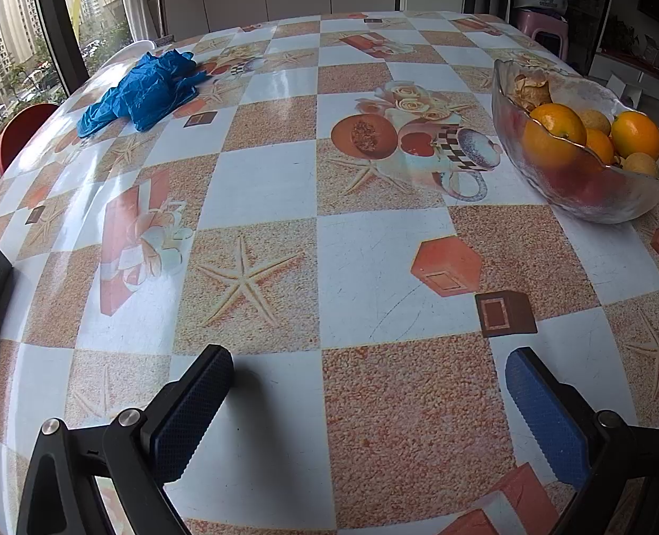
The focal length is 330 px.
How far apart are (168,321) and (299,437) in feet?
0.247

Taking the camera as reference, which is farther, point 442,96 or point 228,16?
point 228,16

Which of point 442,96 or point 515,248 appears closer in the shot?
point 515,248

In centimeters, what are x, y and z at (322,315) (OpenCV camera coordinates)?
(-0.3, 1.9, 12.6)

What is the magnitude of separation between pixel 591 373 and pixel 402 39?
37.3 cm

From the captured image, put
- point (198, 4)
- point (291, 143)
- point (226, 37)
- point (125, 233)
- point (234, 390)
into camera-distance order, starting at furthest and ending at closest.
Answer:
point (198, 4) > point (226, 37) > point (291, 143) > point (125, 233) > point (234, 390)

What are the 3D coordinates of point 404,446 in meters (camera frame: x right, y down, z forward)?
(0.023, 0.060, 0.095)

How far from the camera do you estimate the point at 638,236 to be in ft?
0.421

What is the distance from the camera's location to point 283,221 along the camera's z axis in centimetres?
15.5

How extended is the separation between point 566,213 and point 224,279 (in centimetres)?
18.0

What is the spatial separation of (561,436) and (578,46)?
2340mm

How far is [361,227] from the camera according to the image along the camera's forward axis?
149 mm

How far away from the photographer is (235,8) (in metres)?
1.071

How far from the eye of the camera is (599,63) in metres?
1.243

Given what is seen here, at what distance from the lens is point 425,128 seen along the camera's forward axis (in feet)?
0.631

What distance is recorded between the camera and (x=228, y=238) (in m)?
0.153

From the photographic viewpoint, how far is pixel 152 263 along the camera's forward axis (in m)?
0.149
